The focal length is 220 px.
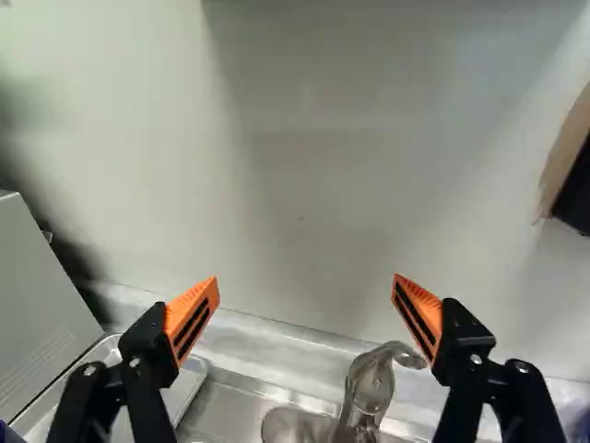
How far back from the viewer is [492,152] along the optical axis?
19.7 cm

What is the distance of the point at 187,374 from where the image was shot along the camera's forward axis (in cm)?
39.3

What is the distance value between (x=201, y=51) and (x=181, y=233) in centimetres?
23.6

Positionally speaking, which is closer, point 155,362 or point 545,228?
point 155,362

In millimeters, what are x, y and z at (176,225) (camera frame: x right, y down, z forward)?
(-192, -9, 334)

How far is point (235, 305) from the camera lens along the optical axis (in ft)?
1.290

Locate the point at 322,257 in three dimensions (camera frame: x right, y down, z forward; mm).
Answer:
(25, 36, 298)

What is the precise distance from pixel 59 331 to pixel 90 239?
0.159 meters

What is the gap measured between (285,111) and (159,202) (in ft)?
0.752

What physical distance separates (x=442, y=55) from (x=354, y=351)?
374 millimetres

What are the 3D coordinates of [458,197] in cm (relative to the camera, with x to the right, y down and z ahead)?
(15.7, -3.4, 22.2)

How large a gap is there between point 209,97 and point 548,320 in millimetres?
476

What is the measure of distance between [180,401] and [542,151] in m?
0.562

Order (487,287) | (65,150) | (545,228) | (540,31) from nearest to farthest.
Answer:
(540,31), (545,228), (487,287), (65,150)

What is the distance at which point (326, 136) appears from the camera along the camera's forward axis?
0.224 m

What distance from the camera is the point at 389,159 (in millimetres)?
220

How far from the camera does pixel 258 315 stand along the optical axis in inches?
15.35

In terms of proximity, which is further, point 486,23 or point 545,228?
point 545,228

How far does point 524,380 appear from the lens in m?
0.092

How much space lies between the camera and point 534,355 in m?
0.292

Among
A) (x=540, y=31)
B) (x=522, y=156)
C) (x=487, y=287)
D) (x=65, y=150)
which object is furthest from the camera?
(x=65, y=150)

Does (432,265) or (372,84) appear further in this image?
(432,265)

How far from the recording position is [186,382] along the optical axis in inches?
14.96
